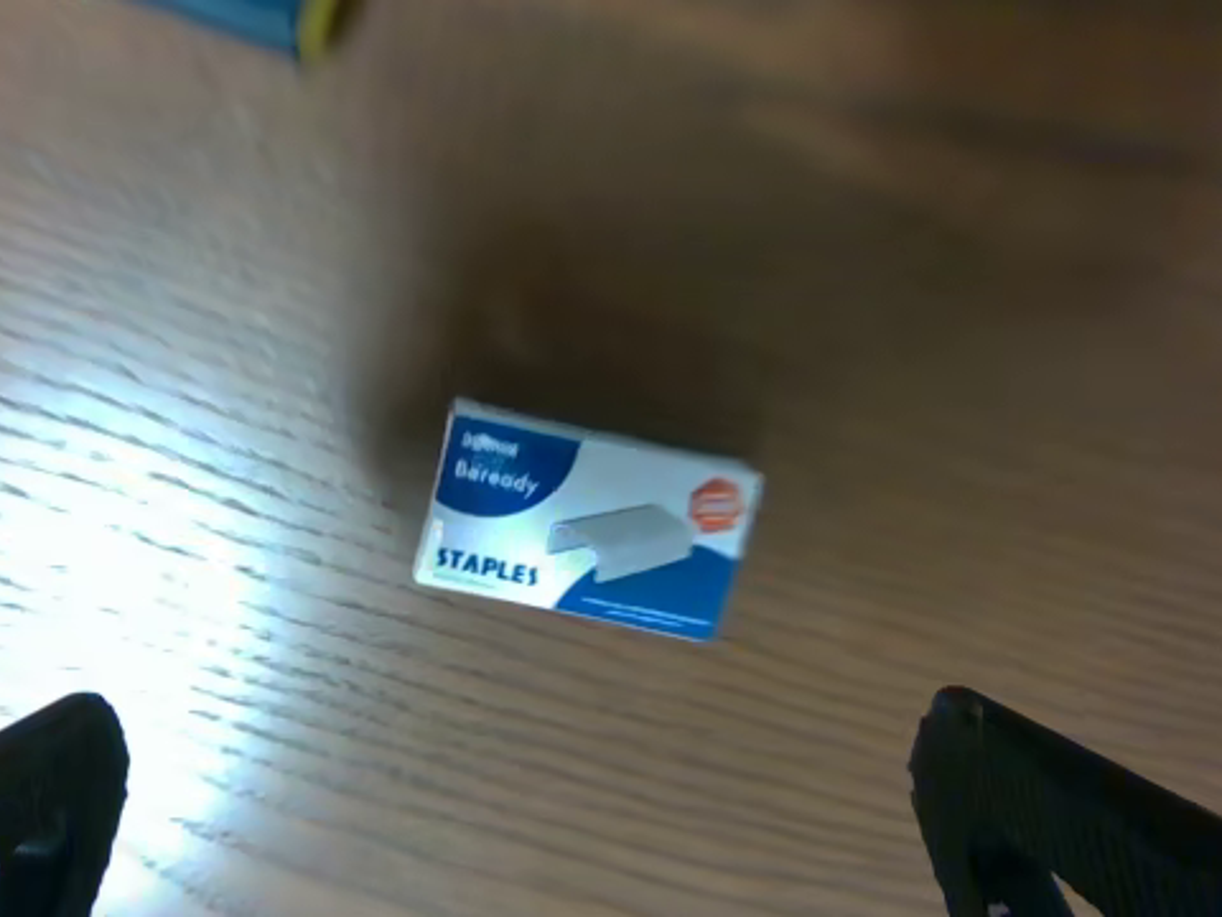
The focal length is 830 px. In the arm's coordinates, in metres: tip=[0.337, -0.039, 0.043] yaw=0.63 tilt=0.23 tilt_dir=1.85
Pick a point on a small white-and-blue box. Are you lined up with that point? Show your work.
Small white-and-blue box: at (591, 523)
Spot straight below the gripper: (486, 610)
Offset right in the image ≈ 0.017 m
Offset up in the image ≈ 0.016 m
Image right, in the arm's axes = (cos(yaw), sin(yaw)) = (cos(0.63), sin(0.63)) = (0.808, 0.589)
Image up, in the arm's axes = (-sin(yaw), cos(yaw)) = (-0.589, 0.808)
Move = offset right * image right + offset up * image up = 0.017 * (0.808, 0.589) + 0.016 * (-0.589, 0.808) = (0.004, 0.023) m
Goal = tip + move = (0.337, -0.039) + (0.004, 0.023) = (0.341, -0.016) m
Length of the move = sqrt(0.004^2 + 0.023^2) = 0.023 m
Lined up (within 0.02 m)? 0.023 >= 0.02, so no
